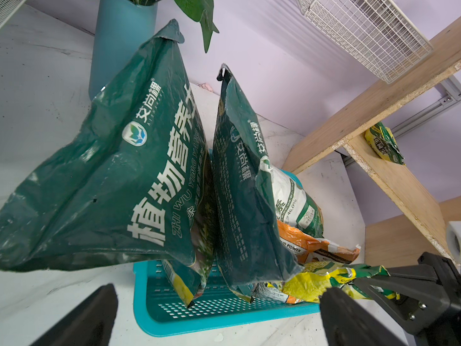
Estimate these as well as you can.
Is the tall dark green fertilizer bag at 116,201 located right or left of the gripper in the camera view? Left
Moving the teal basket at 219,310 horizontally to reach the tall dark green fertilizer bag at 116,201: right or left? Left
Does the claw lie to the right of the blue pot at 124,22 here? Yes
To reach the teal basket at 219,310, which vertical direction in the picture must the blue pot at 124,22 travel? Down
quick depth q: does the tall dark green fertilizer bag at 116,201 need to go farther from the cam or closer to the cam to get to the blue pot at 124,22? Farther
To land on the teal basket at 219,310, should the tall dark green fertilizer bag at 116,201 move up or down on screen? Down
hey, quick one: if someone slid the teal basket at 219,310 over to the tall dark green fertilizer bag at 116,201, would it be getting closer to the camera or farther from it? Closer
